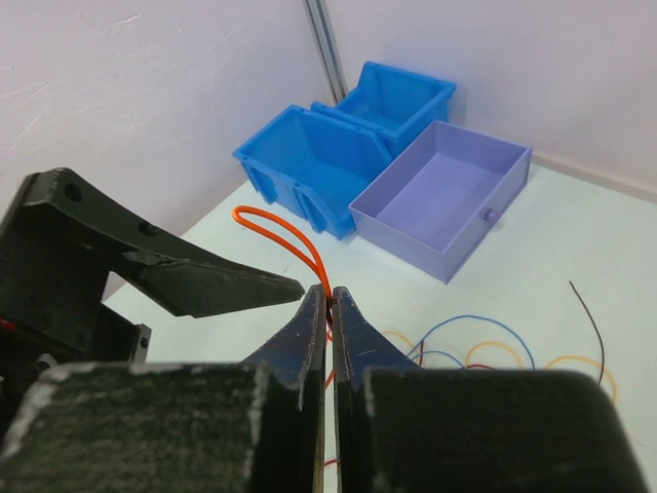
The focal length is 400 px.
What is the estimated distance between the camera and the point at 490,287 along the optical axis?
1.752 feet

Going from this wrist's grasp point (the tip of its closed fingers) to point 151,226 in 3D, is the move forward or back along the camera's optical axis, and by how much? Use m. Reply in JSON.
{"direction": "forward", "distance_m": 0.034}

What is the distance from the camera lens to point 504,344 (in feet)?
1.58

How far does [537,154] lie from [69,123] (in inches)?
29.30

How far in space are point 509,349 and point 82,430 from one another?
1.684 ft

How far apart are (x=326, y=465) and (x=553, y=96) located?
0.58 metres

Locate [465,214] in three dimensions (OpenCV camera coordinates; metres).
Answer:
(0.203, -0.054, 0.614)

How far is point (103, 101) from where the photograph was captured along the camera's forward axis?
0.61m

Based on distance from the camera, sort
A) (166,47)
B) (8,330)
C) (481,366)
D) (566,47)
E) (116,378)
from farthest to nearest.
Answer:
(166,47)
(566,47)
(481,366)
(8,330)
(116,378)

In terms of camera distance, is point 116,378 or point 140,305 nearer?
point 116,378

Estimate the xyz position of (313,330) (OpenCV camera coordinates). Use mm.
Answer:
(-5, 20, 99)

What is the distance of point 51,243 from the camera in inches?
6.30

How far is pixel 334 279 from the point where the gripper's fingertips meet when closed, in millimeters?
461

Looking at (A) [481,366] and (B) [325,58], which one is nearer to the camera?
(A) [481,366]

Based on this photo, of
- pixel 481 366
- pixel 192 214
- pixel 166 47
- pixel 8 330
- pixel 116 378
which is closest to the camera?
pixel 116 378

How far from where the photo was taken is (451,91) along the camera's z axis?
2.101 feet

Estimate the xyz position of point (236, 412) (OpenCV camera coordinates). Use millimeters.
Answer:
(-8, 13, 32)

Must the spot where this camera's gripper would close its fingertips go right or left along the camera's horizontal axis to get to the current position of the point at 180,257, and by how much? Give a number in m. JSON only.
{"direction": "left", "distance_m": 0.069}

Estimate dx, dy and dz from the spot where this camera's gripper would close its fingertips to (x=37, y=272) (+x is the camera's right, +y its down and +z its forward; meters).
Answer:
(-0.112, -0.008, 0.002)

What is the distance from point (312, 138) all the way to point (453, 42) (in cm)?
28.4

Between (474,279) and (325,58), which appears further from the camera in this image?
(325,58)

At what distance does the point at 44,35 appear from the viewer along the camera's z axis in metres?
0.53

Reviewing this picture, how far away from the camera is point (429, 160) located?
2.302ft

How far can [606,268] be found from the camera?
0.51m

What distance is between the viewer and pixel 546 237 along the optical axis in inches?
21.91

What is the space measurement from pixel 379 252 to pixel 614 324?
0.31 meters

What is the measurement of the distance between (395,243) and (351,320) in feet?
1.56
